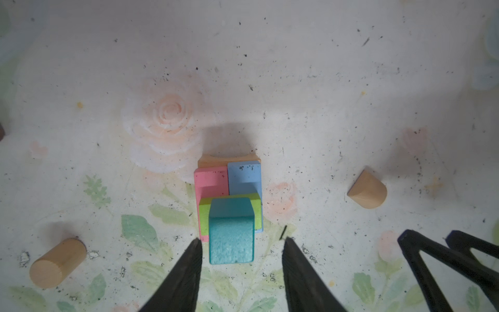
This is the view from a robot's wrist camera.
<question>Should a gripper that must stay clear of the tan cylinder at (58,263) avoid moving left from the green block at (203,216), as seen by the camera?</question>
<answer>yes</answer>
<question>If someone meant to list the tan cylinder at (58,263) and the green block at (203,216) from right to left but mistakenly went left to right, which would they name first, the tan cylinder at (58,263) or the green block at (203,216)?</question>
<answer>the tan cylinder</answer>
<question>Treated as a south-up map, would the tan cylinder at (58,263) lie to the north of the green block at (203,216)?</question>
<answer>yes</answer>
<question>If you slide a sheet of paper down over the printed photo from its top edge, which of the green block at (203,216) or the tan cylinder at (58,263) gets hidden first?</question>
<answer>the green block</answer>
